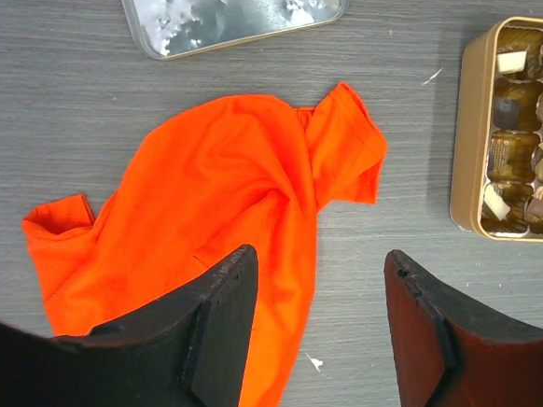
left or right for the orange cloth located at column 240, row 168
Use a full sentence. In this image, the orange cloth located at column 240, row 168 sits on the gripper's left.
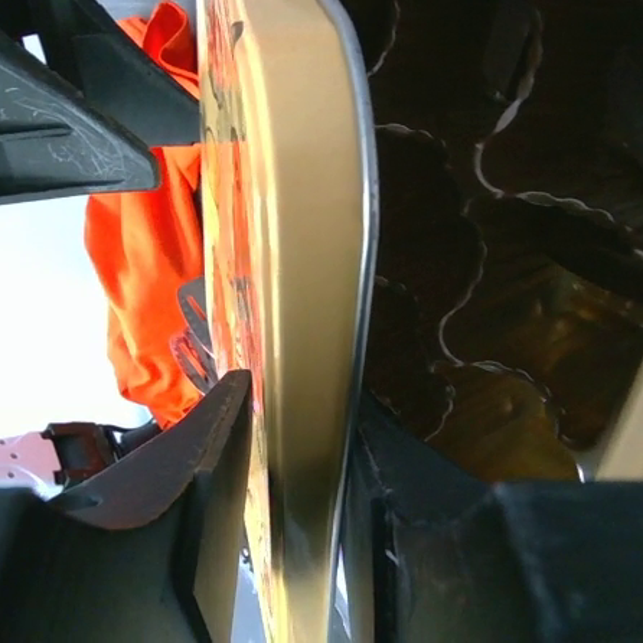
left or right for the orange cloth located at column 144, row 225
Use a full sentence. In this image, the orange cloth located at column 144, row 225 sits on the gripper's left.
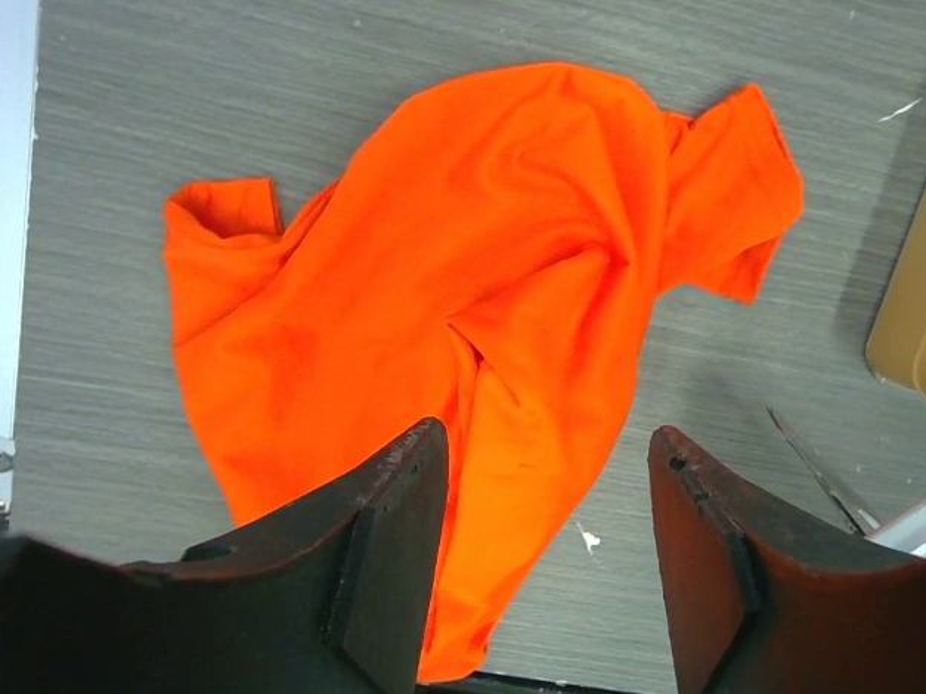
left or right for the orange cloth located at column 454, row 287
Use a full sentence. In this image, the orange cloth located at column 454, row 287 sits on the gripper's left.
